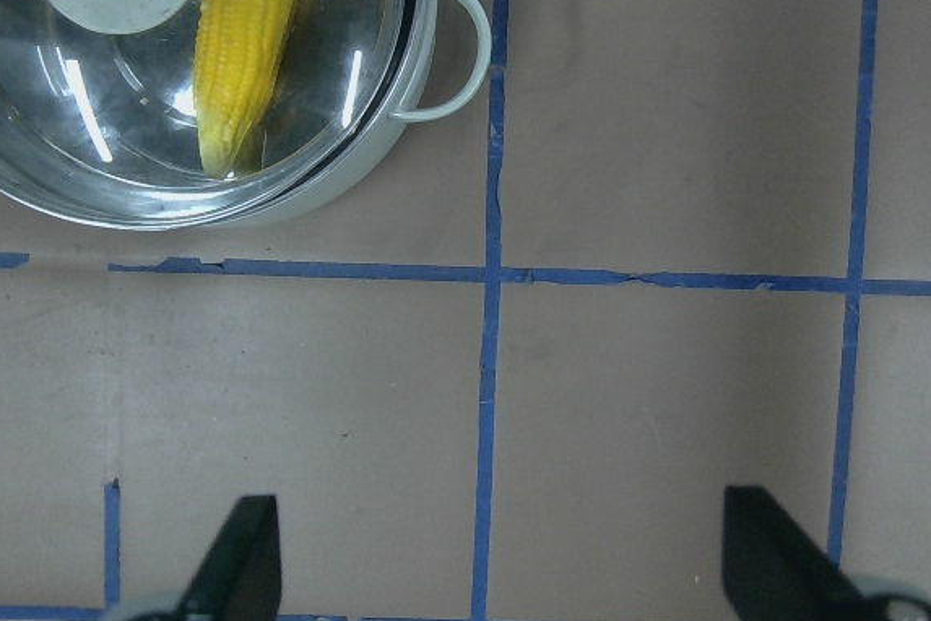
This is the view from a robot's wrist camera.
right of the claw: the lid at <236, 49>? no
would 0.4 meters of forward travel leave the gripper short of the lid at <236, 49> no
